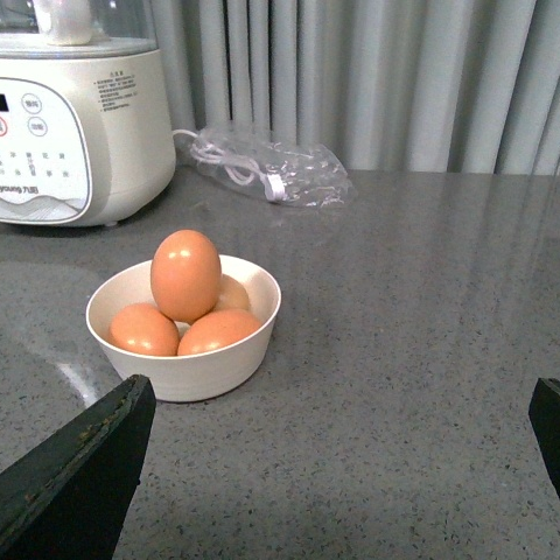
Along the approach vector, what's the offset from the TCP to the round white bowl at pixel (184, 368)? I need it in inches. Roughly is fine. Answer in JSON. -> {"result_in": 5}
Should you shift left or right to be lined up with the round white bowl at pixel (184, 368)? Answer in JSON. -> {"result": "left"}
